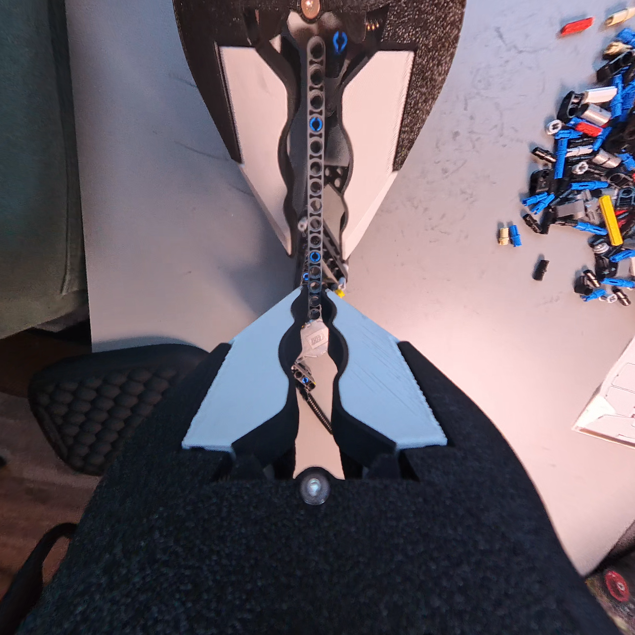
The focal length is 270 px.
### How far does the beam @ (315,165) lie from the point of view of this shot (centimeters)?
I'd estimate 12 centimeters.

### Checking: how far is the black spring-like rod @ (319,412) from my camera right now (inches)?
10 inches, roughly.

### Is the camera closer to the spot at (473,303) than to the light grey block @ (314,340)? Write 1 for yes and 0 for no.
0

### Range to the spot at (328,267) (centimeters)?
17 centimeters from the camera.

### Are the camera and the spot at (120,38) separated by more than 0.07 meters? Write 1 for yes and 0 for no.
1

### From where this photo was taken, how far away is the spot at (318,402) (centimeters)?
25 centimeters.

